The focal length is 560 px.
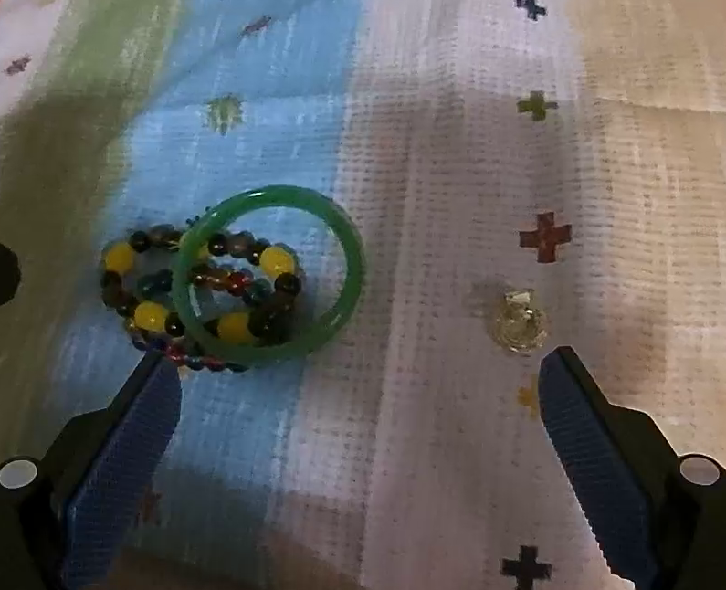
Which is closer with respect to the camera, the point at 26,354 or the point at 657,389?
the point at 657,389

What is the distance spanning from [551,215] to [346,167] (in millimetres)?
83

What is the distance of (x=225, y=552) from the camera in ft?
0.603

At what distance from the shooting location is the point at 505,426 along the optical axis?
17.6 centimetres

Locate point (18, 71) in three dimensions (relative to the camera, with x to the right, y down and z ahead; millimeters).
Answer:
(-230, -140, 300)

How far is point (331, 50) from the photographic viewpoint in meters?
0.243

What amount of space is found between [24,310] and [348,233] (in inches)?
6.35

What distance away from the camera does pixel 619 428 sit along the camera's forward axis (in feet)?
0.294

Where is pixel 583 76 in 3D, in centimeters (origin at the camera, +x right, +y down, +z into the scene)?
(9.4, -9.0, 21.2)

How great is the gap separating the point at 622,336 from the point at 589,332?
1.2 centimetres

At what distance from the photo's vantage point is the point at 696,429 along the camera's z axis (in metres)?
0.161

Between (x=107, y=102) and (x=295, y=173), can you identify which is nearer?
(x=295, y=173)

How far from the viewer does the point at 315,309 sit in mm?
206

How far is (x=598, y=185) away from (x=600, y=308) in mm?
48

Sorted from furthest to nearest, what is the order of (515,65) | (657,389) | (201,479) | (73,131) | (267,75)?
(73,131) > (267,75) > (515,65) > (201,479) > (657,389)

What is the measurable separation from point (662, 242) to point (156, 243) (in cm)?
20.5

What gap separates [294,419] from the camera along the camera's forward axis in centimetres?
19.4

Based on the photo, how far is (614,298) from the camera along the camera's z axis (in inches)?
7.15

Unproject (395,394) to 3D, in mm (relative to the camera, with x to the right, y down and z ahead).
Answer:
(11, 34, 189)

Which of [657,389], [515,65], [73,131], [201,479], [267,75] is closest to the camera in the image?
[657,389]

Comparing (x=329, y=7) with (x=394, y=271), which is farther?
(x=329, y=7)

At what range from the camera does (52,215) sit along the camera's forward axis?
0.250 metres

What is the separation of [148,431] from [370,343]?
105 mm
